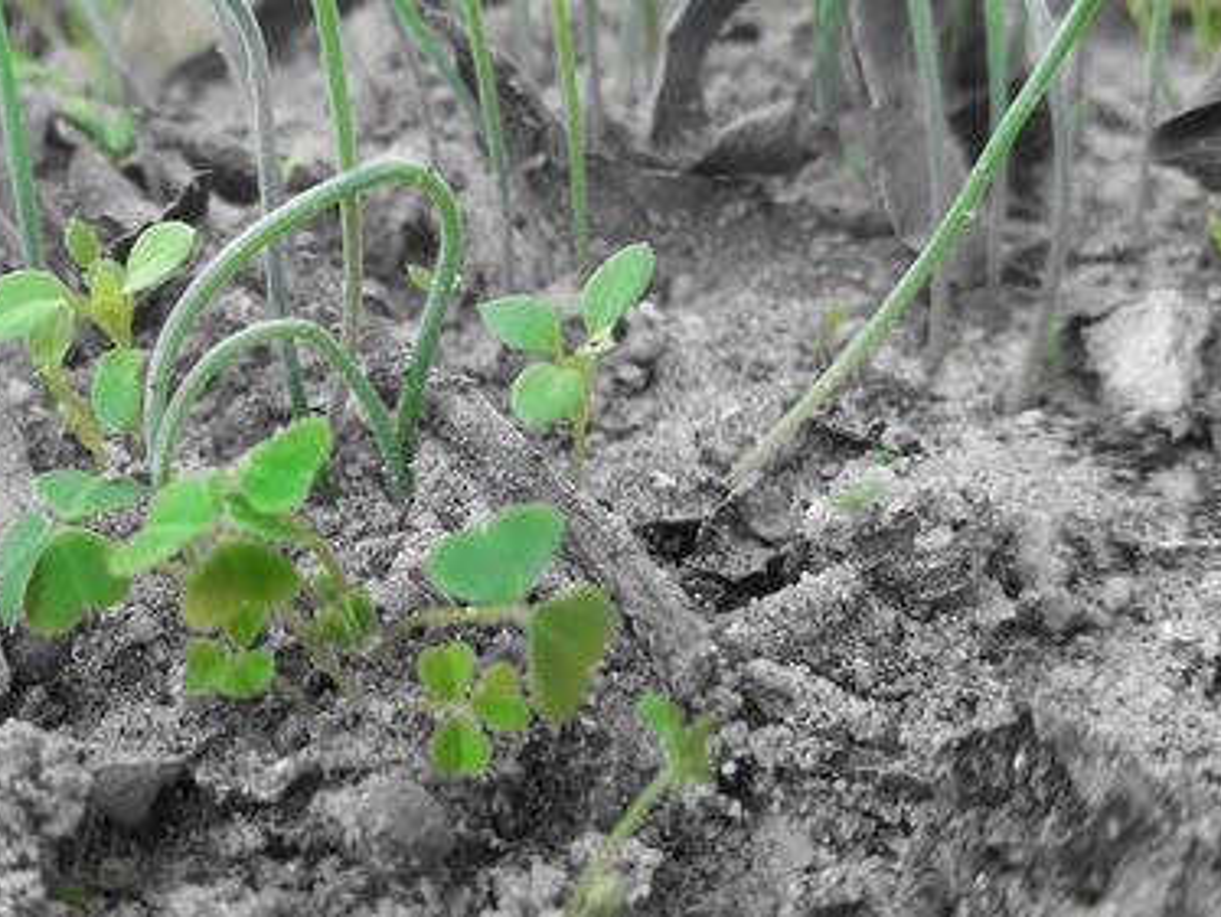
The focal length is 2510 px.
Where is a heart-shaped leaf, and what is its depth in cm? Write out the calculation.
Pixel: (497, 556)
Endpoints: (435, 585), (563, 523)
Span in the image = √((563 - 435)² + (585 - 523)²) = 142 px
Actual span ≈ 1.3 cm
Depth = focal length × actual span / span in the image = 2510 × 1.3 / 142 = 23.0 cm
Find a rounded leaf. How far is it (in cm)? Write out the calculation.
Pixel: (566, 651)
Endpoints: (546, 719), (586, 585)
Span in the image = √((586 - 546)² + (719 - 585)²) = 140 px
Actual span ≈ 1.3 cm
Depth = focal length × actual span / span in the image = 2510 × 1.3 / 140 = 23.3 cm
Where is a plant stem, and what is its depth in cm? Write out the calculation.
Pixel: (285, 226)
Endpoints: (145, 376), (458, 223)
Span in the image = √((458 - 145)² + (376 - 223)²) = 348 px
Actual span ≈ 3.4 cm
Depth = focal length × actual span / span in the image = 2510 × 3.4 / 348 = 24.5 cm
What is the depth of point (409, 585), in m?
0.26
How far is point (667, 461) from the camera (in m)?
0.29
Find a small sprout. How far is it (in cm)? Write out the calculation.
Pixel: (550, 344)
Endpoints: (520, 419), (628, 246)
Span in the image = √((628 - 520)² + (419 - 246)²) = 204 px
Actual span ≈ 2.1 cm
Depth = focal length × actual span / span in the image = 2510 × 2.1 / 204 = 25.8 cm
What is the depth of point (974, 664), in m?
0.26
